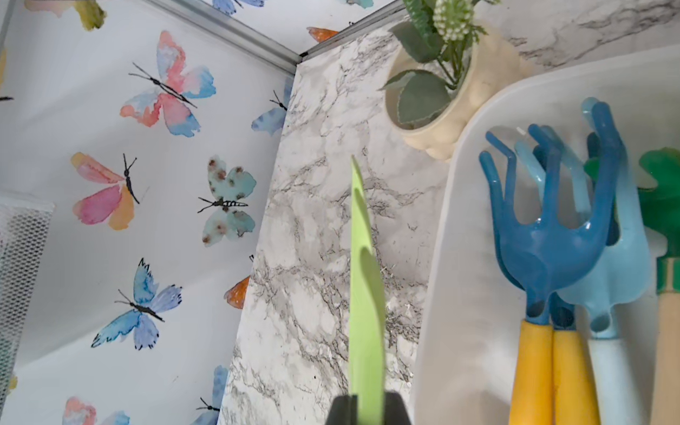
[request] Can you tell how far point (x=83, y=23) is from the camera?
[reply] Around 53 cm
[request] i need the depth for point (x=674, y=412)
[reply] Around 14 cm
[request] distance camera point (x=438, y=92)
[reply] Around 23 cm
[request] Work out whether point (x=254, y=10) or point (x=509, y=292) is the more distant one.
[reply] Point (x=254, y=10)
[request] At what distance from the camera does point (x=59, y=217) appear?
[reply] Around 54 cm
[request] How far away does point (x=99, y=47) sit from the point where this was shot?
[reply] Around 54 cm
